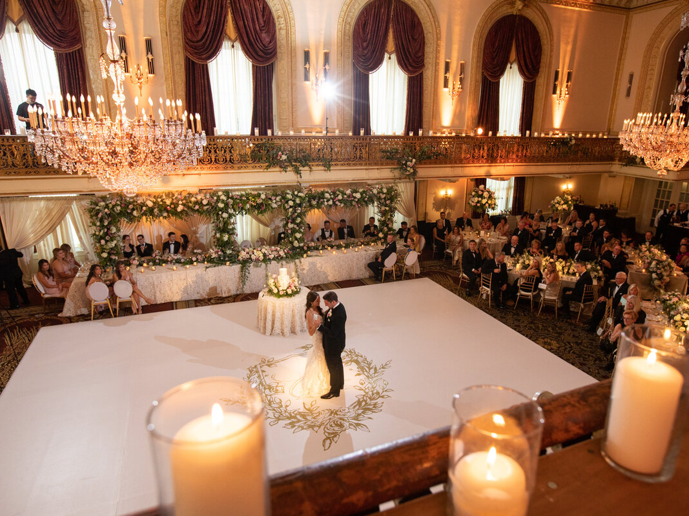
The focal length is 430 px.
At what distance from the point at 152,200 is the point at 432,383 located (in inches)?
298

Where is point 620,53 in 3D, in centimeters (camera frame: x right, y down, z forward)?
(1102, -820, 1699)

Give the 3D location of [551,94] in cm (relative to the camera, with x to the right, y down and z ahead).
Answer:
(803, -636, 1659)

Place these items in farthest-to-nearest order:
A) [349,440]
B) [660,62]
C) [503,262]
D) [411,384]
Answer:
[660,62] → [503,262] → [411,384] → [349,440]

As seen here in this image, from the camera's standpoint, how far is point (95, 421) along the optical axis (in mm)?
6098

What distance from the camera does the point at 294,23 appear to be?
12.5 metres

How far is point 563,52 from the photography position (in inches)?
639

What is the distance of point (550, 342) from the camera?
27.8 feet

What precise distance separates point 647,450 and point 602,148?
1852 cm

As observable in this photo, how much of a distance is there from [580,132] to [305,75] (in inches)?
454

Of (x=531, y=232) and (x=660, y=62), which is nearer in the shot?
(x=531, y=232)

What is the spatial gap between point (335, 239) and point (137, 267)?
5.92 m

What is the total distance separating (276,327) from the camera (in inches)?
336

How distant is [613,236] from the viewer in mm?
12620

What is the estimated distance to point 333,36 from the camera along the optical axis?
42.9ft

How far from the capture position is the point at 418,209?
1690 cm

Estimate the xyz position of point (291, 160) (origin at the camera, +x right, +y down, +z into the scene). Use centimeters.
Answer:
(-140, -259, 1154)

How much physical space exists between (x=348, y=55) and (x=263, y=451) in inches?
564

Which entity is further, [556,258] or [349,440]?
[556,258]

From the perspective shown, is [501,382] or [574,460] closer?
[574,460]

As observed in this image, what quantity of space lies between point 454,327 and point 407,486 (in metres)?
8.48

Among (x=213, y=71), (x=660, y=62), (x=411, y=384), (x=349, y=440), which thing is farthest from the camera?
(x=660, y=62)

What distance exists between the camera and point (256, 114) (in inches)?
510
